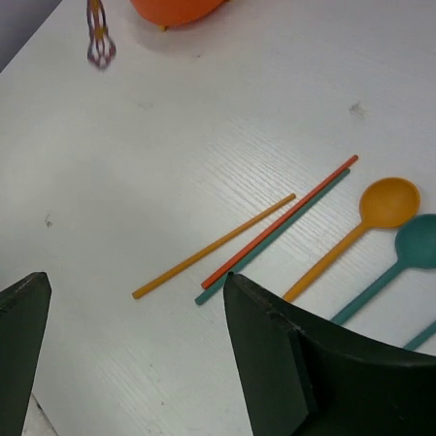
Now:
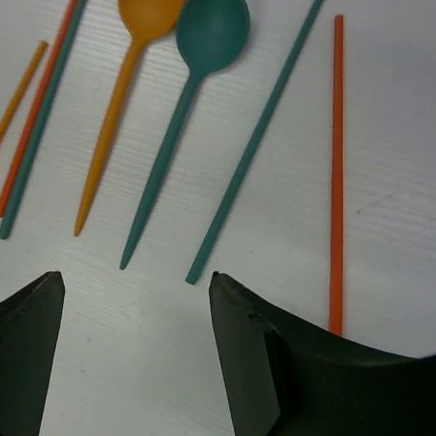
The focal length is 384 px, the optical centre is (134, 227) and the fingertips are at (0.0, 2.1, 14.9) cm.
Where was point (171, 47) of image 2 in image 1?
[390, 238]
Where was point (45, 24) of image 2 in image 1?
[300, 185]
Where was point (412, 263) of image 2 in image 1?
out of view
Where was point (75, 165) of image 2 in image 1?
[279, 281]
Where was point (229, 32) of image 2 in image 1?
out of view
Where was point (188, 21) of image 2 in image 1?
[411, 228]
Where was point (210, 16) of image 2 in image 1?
[432, 231]
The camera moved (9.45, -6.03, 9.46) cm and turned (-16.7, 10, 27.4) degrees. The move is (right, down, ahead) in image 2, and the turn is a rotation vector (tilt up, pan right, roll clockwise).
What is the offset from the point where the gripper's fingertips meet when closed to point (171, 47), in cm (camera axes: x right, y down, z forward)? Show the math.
Match in image 1: (390, 238)
Lens distortion: small
With the camera's turn undone = (390, 238) rotated by (16.7, -10, -27.4) degrees = (271, 28)
Shift in x = 271 − 171 = 100 px
Pixels from centre = 271 − 134 = 137 px
Depth = (focal length × move right − pixels from centre × move ahead) ÷ shift = (384 × 9.45 − 137 × 9.46) ÷ 100 = (3628.8 − 1296.02) ÷ 100 = 2332.78 ÷ 100 = 23.3 cm
Right of the camera = (x − centre x) × depth ÷ focal length = (171 − 134) × 23.3 ÷ 384 = 2.2 cm
Down from the camera = (y − centre y) × depth ÷ focal length = (47 − 227) × 23.3 ÷ 384 = -10.9 cm
Offset = (right, down, depth) − fingertips = (2.2, -10.9, 23.3) − (0.0, 2.1, 14.9) = (2.2, -13.0, 8.4) cm
Would closing now pinch that exact spot? no
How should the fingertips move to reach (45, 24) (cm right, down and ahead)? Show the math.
Match in image 1: (300, 185)
Lens distortion: small
With the camera's turn undone = (300, 185) rotated by (16.7, -10, -27.4) degrees = (174, 12)
Shift in x = 174 − 45 = 129 px
Pixels from centre = 174 − 134 = 40 px
Depth = (focal length × move right − pixels from centre × move ahead) ÷ shift = (384 × 9.45 − 40 × 9.46) ÷ 129 = (3628.8 − 378.4) ÷ 129 = 3250.4 ÷ 129 = 25.2 cm
Right of the camera ≈ -5.9 cm
Down from the camera ≈ -13.5 cm
Offset = (right, down, depth) − fingertips = (-5.9, -13.5, 25.2) − (0.0, 2.1, 14.9) = (-5.9, -15.6, 10.3) cm
Would closing now pinch that exact spot? no
